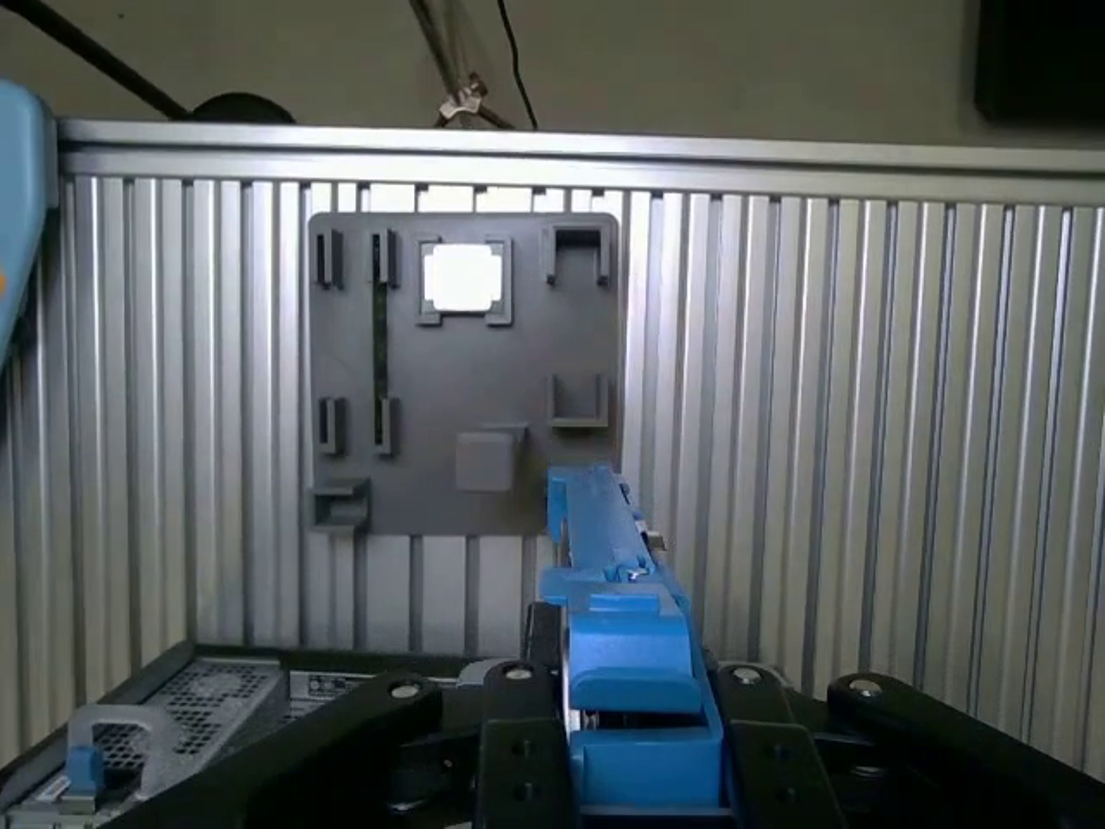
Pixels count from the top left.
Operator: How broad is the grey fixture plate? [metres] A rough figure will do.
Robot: 0.21 meters.
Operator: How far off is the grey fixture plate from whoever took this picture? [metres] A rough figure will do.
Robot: 0.46 meters.
